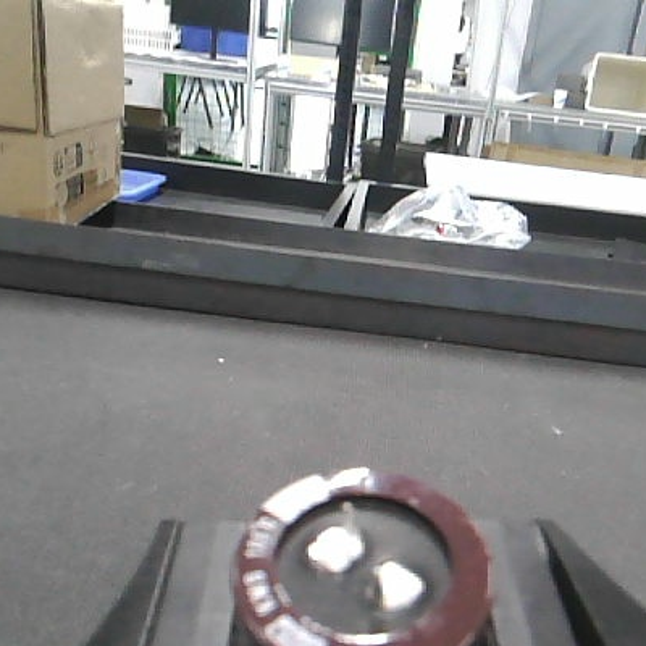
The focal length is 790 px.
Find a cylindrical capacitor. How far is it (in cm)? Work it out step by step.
Position in the image: (362, 580)
Endpoints: (238, 621), (485, 621)
Size in pixels = 485 - 238 = 247 px
Actual size ~ 2.8 cm
Depth = focal length * actual size / size in pixels = 790 * 2.8 / 247 = 9.0 cm
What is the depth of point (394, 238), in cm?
105.8
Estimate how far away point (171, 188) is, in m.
1.729
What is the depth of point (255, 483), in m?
0.547
